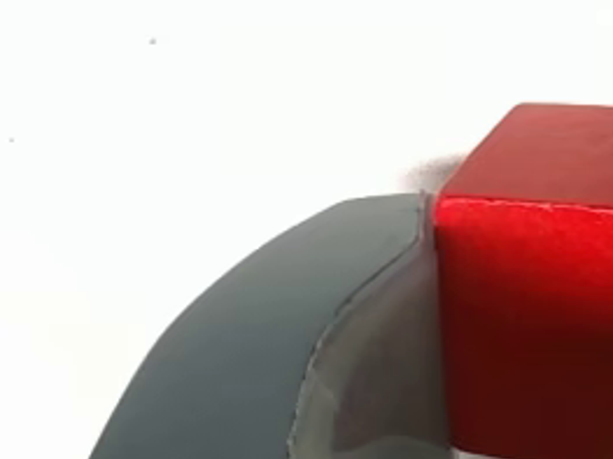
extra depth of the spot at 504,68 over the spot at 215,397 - 5.3 cm
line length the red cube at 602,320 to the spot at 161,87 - 9.8 cm
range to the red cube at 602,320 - 10.6 cm
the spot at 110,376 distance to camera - 21.3 cm
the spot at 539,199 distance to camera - 10.6 cm
